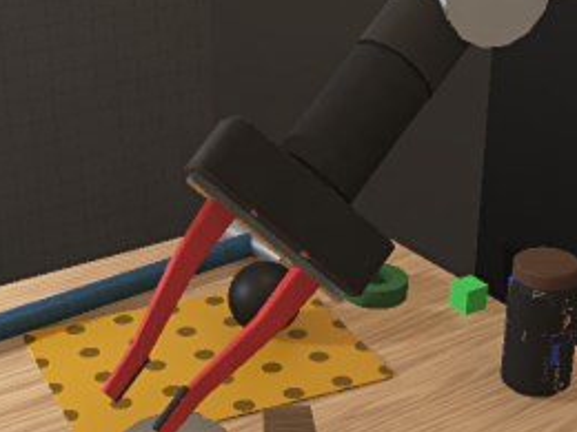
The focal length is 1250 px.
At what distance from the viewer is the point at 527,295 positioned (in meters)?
1.00

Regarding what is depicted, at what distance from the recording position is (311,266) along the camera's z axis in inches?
25.40

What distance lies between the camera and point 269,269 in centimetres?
110.9

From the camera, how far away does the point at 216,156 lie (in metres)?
0.62

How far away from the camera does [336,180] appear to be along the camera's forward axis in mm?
631

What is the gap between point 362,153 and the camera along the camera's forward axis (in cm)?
63.7

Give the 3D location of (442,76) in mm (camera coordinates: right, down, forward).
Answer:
(81, -73, 660)

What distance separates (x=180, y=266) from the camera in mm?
623

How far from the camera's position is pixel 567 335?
1015 mm

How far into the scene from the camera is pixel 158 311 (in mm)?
620
